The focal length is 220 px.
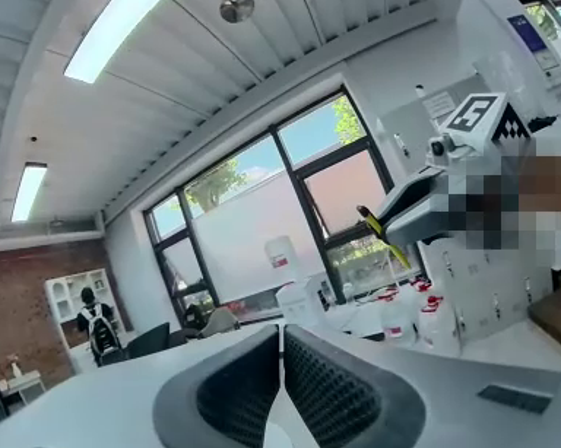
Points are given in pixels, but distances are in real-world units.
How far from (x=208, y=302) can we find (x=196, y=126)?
8.884ft

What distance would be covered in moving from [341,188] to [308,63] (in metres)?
1.506

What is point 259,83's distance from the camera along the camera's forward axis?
232.4 centimetres

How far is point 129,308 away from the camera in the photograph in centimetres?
374.3

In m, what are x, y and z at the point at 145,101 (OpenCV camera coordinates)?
(-1.364, -1.230, 1.839)

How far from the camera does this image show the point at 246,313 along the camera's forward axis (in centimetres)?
327.7

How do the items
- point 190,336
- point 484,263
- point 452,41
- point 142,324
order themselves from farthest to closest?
point 142,324 > point 190,336 > point 452,41 > point 484,263

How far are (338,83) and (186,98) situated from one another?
1.752 meters

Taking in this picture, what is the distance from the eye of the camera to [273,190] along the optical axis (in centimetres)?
286.9

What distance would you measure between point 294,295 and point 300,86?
2.291 metres

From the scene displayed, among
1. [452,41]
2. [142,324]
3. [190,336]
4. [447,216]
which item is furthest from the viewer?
[142,324]

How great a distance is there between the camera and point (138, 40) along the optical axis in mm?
1189

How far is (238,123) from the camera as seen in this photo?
2.556m

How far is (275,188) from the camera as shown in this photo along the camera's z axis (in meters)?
2.862

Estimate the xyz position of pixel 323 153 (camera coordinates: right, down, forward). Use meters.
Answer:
(0.531, -0.864, 2.610)

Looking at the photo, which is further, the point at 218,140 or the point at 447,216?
the point at 218,140

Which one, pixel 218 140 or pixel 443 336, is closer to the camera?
pixel 443 336

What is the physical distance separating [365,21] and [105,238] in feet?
18.229

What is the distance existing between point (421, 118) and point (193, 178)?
3.055m

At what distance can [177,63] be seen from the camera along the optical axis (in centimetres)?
159.1

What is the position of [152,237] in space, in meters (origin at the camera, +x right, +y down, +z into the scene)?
(-2.339, 0.252, 3.715)

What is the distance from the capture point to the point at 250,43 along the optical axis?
1699mm
